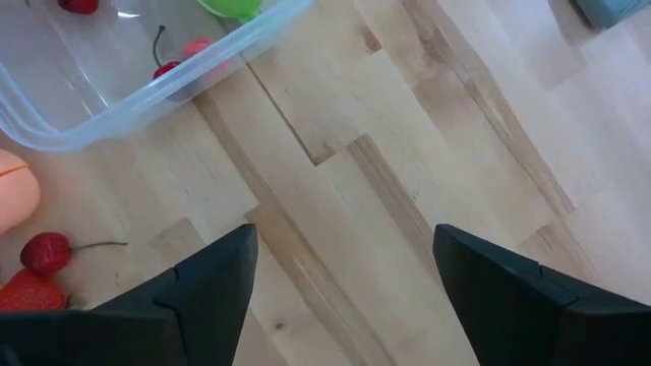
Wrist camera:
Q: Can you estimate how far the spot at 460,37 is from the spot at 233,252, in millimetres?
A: Roughly 237 millimetres in a straight line.
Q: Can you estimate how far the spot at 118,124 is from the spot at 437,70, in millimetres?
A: Roughly 205 millimetres in a straight line.
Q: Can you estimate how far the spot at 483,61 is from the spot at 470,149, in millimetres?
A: Roughly 67 millimetres in a straight line.
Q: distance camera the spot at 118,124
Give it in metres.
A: 0.153 metres.
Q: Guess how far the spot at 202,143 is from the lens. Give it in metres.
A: About 0.219 metres from the camera.
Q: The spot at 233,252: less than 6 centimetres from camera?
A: nope
